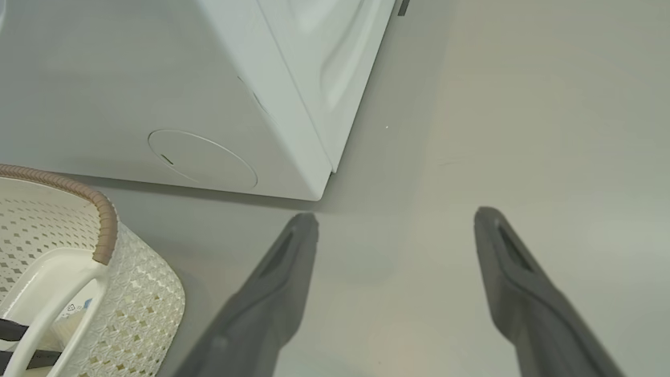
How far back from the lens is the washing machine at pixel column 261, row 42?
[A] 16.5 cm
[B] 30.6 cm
B
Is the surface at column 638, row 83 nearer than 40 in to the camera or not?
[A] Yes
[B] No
A
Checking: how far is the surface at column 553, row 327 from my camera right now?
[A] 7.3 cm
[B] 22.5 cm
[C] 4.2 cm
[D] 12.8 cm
A
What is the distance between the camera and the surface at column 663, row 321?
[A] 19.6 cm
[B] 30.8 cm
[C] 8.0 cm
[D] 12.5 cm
B
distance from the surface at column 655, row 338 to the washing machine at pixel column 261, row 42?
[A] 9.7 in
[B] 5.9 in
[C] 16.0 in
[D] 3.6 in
C
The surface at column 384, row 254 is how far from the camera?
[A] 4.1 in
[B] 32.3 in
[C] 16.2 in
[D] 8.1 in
C
